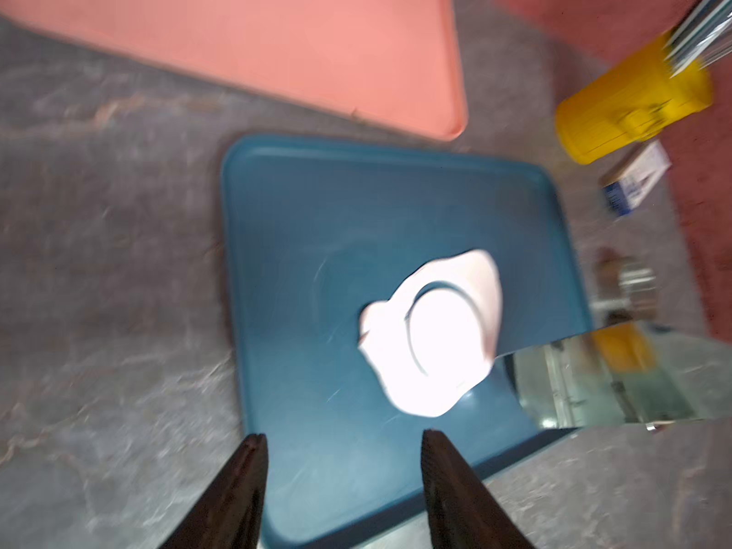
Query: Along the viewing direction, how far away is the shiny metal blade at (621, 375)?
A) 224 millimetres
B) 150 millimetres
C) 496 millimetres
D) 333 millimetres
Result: A) 224 millimetres
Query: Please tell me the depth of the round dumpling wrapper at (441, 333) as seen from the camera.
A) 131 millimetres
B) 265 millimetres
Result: B) 265 millimetres
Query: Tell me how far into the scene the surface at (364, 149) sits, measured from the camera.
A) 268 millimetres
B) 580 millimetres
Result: A) 268 millimetres
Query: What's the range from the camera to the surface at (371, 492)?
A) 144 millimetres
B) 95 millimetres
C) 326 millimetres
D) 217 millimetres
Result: D) 217 millimetres
